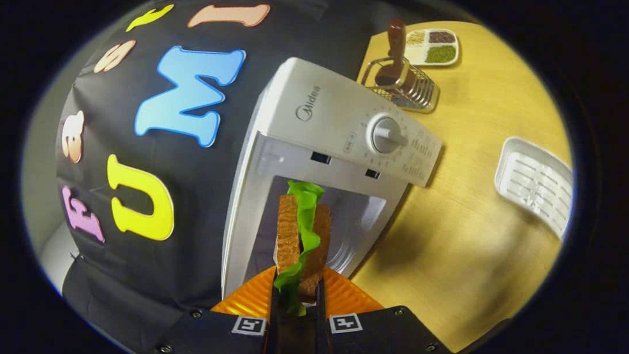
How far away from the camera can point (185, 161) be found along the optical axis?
42.5cm

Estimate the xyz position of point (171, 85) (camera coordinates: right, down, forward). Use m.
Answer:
(-0.401, -0.320, 0.350)

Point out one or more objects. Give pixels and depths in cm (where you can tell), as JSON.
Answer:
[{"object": "wire rack", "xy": [405, 84]}, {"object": "white tray", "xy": [537, 183]}, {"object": "sandwich", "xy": [301, 238], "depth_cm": 10.9}]

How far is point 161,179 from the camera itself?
15.90 inches

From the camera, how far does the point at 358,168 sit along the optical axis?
0.21 metres

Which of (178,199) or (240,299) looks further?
(178,199)

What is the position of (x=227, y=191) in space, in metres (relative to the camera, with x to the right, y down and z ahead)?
(-0.249, 0.046, 0.485)

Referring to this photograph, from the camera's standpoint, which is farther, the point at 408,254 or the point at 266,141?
the point at 408,254

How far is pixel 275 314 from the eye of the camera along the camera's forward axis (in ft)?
0.21

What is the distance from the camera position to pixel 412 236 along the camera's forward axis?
0.25 metres

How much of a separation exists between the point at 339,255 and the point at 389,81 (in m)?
0.36

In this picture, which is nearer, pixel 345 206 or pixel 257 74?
pixel 345 206

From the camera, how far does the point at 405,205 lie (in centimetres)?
28.5

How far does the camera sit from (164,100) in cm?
35.6

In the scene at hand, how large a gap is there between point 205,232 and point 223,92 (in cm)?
48.4

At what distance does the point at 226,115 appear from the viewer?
0.43 m

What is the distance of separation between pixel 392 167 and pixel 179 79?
588 millimetres

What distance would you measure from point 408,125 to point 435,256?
0.20 metres
